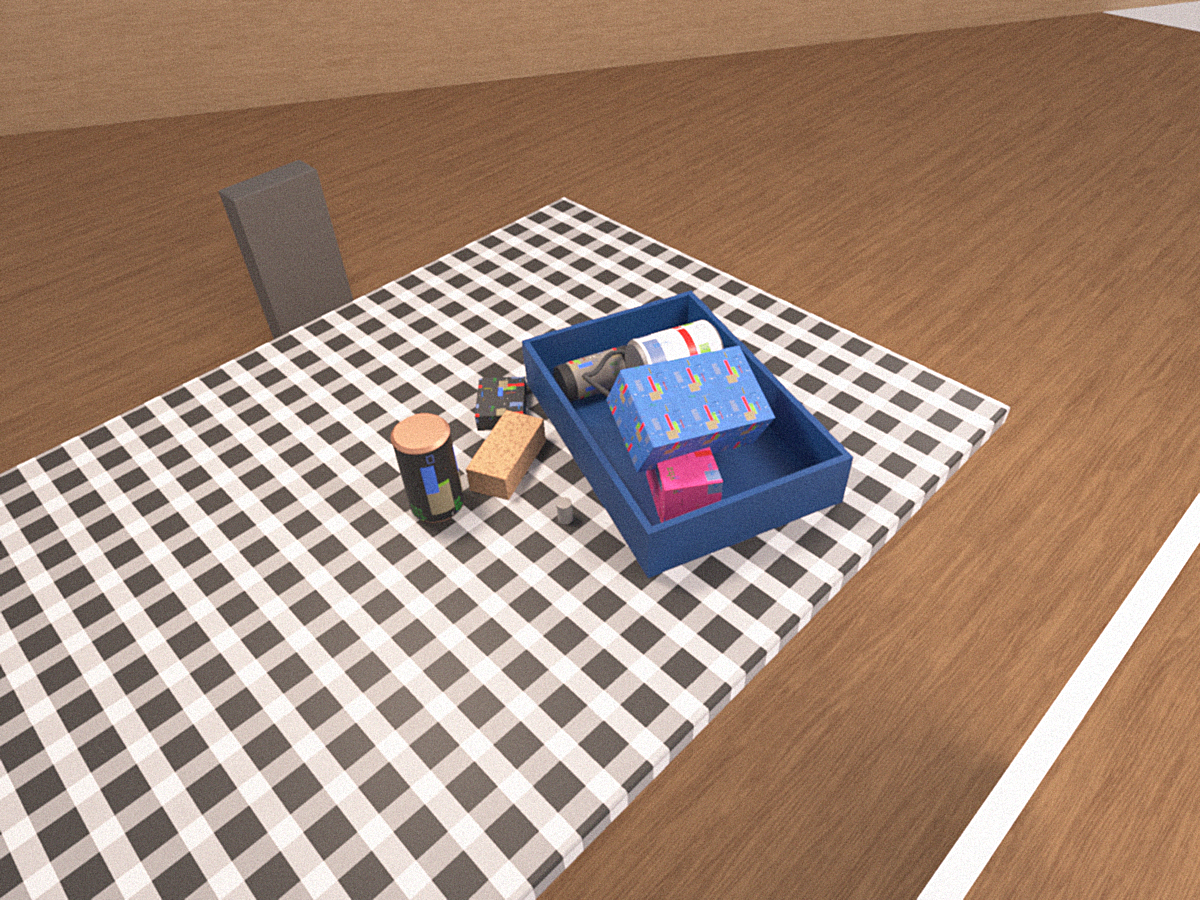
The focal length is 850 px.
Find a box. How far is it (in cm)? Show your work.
Position in the image: (506, 455)
Edge pixels: (485, 441), (528, 468)
Size in the image = sqrt((528 - 485)**2 + (468 - 441)**2) = 51 px
Real size ~ 6.3 cm
Distance = focal length * real size / size in the image = 850 * 6.3 / 51 = 105.0 cm
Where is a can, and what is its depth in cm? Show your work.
Position in the image: (428, 467)
Edge pixels: (416, 414), (439, 521)
Size in the image = sqrt((439 - 416)**2 + (521 - 414)**2) = 109 px
Real size ~ 13.0 cm
Distance = focal length * real size / size in the image = 850 * 13.0 / 109 = 101.4 cm
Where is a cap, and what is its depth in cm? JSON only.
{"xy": [564, 510], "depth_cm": 98.5}
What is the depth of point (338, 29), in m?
3.660
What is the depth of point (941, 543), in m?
1.876
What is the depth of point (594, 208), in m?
3.025
